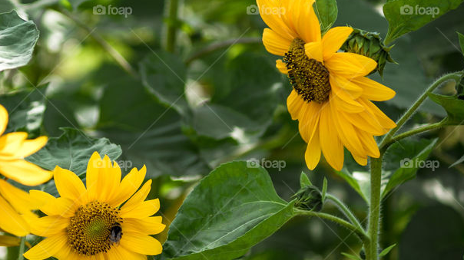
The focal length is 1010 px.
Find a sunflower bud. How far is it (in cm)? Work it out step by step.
Position in the image: (369, 47)
Endpoints: (349, 35), (394, 62)
Apparent size = sqrt((394 - 349)^2 + (62 - 35)^2) = 52 px
True size ≈ 3.7 cm
Depth = focal length * true size / apparent size = 1010 * 3.7 / 52 = 71.9 cm
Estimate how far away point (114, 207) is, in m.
0.749
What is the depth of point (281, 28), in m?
0.748
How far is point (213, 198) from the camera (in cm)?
77.6
